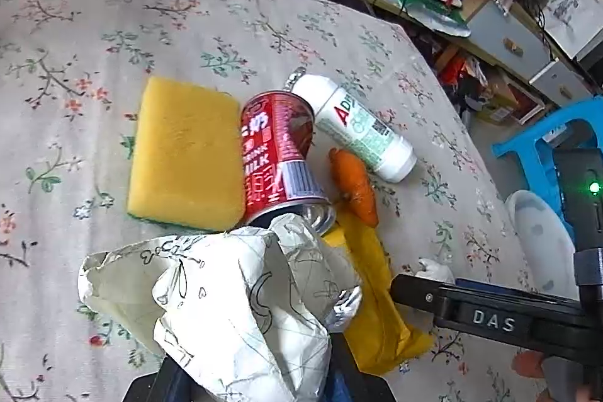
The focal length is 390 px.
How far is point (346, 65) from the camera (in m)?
0.348
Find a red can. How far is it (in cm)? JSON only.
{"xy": [278, 122], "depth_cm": 20.2}
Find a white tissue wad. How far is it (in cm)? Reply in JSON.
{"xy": [236, 304], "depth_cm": 9.2}
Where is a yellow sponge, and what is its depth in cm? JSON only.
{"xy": [187, 179], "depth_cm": 18.9}
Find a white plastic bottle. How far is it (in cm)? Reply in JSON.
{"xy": [386, 154], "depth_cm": 27.0}
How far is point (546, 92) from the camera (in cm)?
114.2
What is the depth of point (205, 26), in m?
0.290
